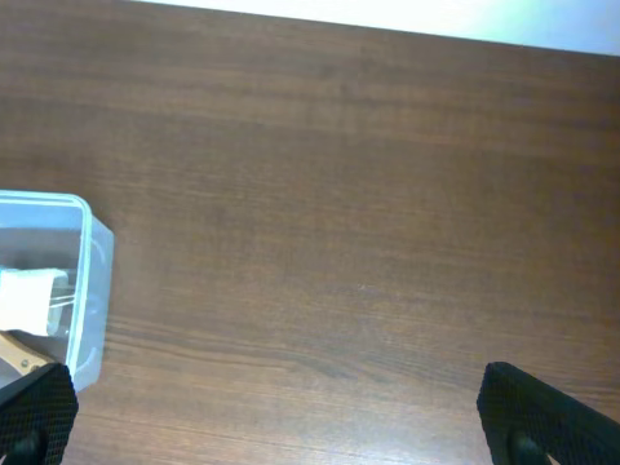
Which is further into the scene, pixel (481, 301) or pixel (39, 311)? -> pixel (481, 301)
